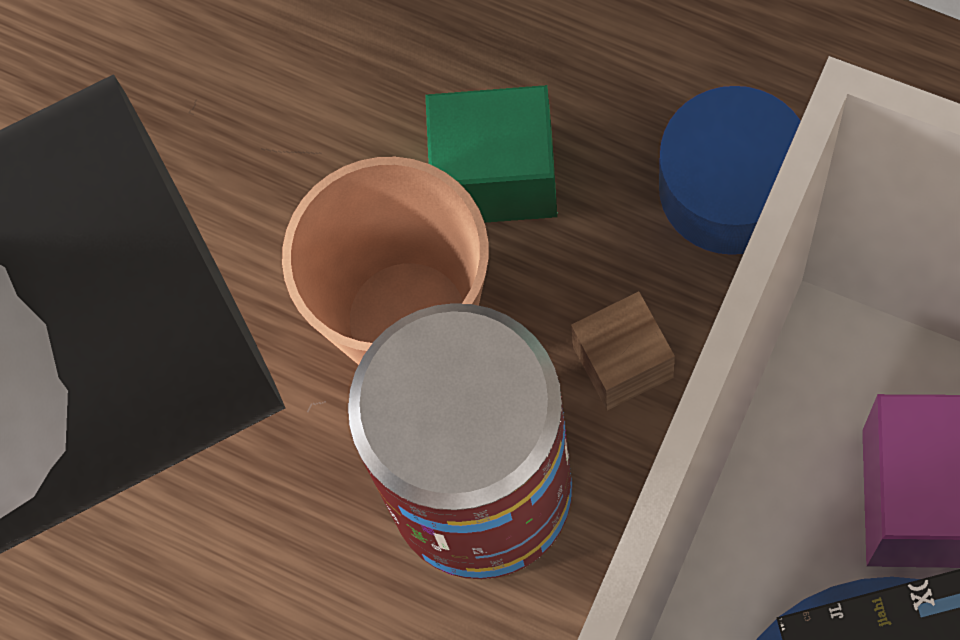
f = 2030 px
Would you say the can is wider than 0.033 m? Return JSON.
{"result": true}
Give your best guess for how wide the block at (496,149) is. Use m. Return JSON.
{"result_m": 0.045}
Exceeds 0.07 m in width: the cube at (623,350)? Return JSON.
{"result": false}
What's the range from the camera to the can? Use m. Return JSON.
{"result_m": 0.617}
